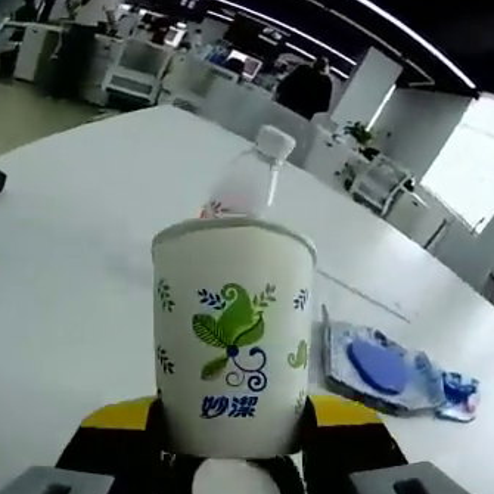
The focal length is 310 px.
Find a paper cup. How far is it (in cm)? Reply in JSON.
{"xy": [233, 336], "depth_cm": 9.3}
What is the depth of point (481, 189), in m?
2.660
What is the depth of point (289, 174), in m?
0.859
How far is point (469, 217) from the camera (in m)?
2.751
